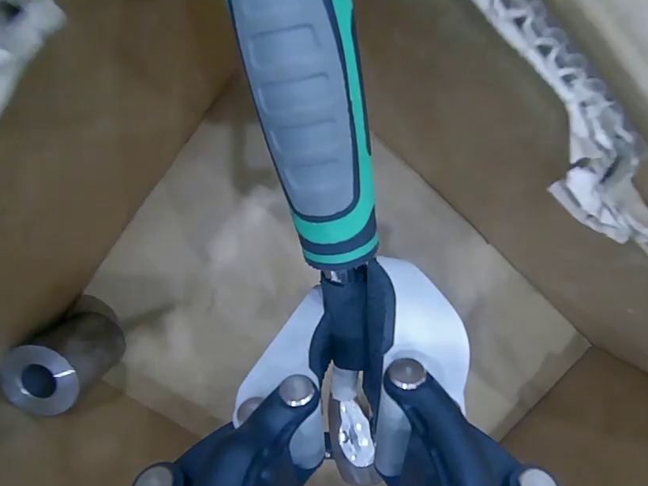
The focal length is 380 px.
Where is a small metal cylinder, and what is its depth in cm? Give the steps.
Location: (43, 375)
Endpoints: (46, 332), (81, 393)
Span in the image = sqrt((81 - 46)^2 + (393 - 332)^2) = 70 px
True span: about 3.6 cm
Depth = focal length * true span / span in the image = 380 * 3.6 / 70 = 19.5 cm
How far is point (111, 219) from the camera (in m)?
0.19
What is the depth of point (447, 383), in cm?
9.5
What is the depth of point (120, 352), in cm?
23.0
